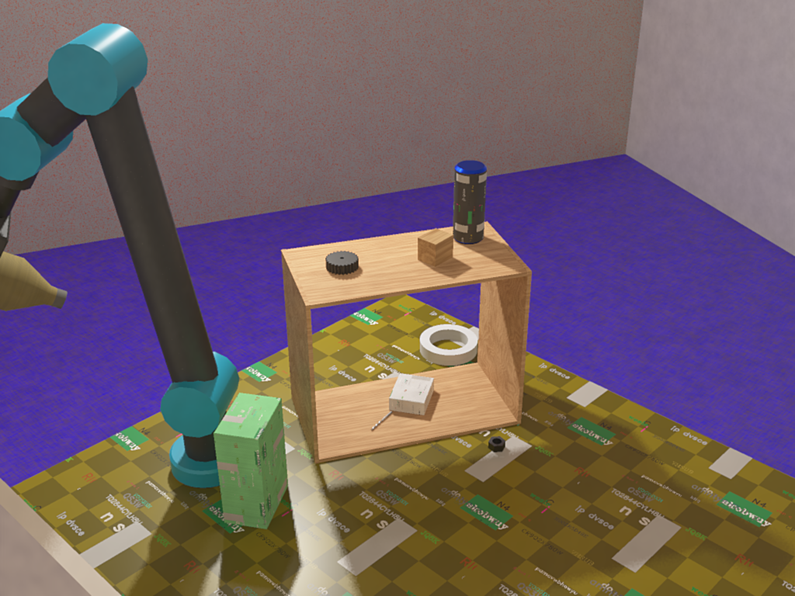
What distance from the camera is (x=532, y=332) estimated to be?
11.203 feet

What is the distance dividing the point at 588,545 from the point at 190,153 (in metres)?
2.986

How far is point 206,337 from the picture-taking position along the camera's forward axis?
1.489 meters

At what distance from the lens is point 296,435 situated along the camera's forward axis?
5.513 ft

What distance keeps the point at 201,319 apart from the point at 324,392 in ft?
1.225

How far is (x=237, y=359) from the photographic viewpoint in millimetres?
3271

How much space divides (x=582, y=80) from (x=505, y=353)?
10.401ft

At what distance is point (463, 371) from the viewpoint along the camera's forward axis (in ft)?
6.030

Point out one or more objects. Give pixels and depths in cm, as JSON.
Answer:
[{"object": "block", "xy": [435, 247], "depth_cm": 155.5}]

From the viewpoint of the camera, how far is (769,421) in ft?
9.730

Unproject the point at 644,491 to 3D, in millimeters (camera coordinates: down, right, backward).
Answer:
(309, 394, -1552)

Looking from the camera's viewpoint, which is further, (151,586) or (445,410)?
(445,410)

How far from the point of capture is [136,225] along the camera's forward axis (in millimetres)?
1366

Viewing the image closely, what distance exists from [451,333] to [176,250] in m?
0.696

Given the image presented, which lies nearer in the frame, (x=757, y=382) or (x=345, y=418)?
(x=345, y=418)

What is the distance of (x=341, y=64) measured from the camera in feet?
13.456

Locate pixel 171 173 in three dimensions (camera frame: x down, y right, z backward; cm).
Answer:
(-51.7, -93.7, -404.2)

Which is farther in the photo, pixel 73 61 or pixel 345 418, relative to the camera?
pixel 345 418
